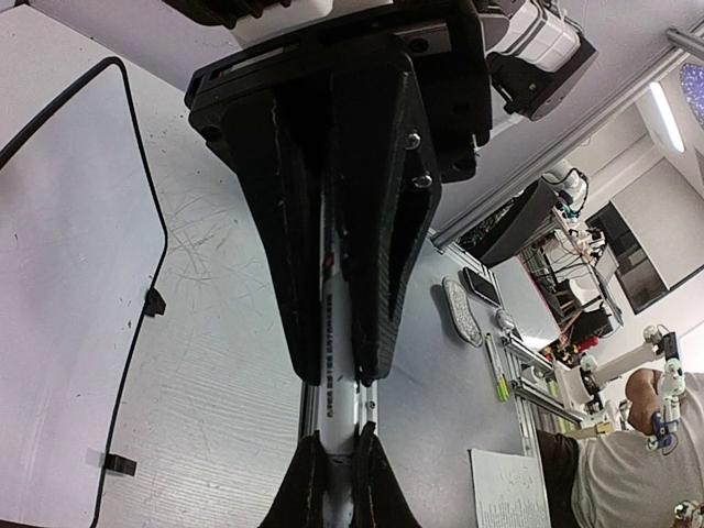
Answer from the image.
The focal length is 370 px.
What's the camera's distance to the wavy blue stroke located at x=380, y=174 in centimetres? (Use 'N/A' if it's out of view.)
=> N/A
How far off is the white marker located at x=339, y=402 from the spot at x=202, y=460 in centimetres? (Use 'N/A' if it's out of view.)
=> approx. 29.0 cm
